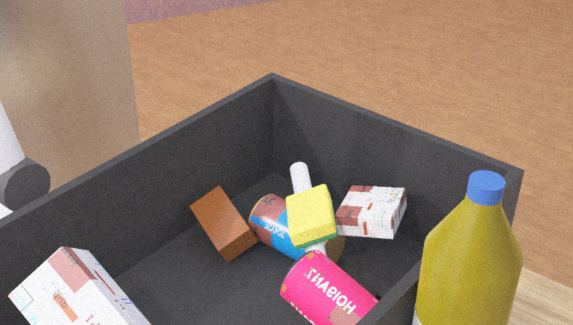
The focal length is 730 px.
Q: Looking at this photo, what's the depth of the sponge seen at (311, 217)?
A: approximately 90.2 centimetres
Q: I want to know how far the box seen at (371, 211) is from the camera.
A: approximately 92.2 centimetres
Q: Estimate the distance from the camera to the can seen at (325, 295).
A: approximately 77.2 centimetres
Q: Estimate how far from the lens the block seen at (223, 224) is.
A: approximately 97.0 centimetres
